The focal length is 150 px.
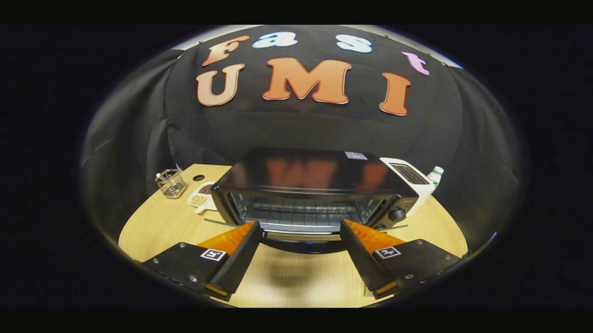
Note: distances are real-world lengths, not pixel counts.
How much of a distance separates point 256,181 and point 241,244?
0.163 m

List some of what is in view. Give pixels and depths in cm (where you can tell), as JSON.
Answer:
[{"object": "pale wooden round table", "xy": [158, 226]}, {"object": "glossy black toaster oven", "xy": [315, 190], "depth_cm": 23.8}]

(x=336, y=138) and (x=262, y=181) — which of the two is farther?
(x=336, y=138)

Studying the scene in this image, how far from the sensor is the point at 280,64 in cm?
53.6

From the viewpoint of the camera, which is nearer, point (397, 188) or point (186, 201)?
point (397, 188)

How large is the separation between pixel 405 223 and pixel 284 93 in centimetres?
78.0

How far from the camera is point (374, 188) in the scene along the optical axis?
9.78 inches

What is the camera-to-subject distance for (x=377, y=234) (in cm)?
10.9

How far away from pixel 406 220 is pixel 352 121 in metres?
0.539

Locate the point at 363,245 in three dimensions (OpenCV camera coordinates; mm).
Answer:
(47, 63, 94)

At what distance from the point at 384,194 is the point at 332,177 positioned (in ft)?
0.336

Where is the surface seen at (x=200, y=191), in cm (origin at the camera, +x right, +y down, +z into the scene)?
(-43.3, 9.5, 54.9)

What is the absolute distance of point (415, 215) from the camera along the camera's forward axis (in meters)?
0.409

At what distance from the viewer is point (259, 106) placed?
660 mm

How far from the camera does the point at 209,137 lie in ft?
2.518

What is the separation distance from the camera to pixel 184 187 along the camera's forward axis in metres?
0.552

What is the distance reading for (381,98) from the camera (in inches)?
22.48

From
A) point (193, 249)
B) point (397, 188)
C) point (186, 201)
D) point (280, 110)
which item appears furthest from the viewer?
point (280, 110)
